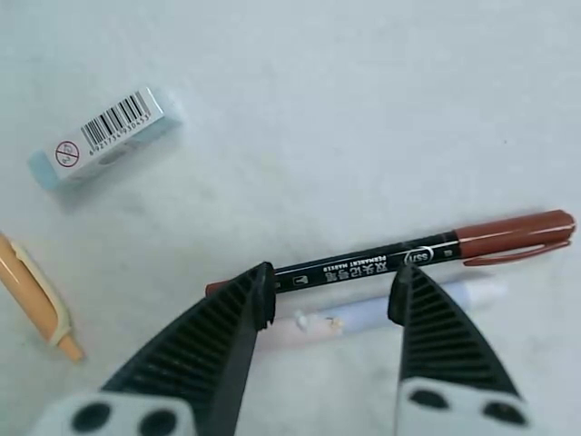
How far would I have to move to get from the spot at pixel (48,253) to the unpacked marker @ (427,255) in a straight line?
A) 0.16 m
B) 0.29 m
A) 0.16 m
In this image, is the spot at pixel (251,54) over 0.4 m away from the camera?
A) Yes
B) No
B) No
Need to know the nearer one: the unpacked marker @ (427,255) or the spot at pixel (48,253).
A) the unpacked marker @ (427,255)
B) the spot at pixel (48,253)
A) the unpacked marker @ (427,255)
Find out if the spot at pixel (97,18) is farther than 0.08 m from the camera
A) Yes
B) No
A) Yes
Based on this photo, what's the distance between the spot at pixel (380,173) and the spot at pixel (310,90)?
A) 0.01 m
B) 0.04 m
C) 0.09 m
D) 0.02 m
B) 0.04 m
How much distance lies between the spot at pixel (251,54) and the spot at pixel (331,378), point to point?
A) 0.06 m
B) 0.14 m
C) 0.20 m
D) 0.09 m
B) 0.14 m
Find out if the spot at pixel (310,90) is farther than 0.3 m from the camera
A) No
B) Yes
A) No
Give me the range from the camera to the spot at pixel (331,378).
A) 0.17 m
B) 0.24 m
A) 0.17 m
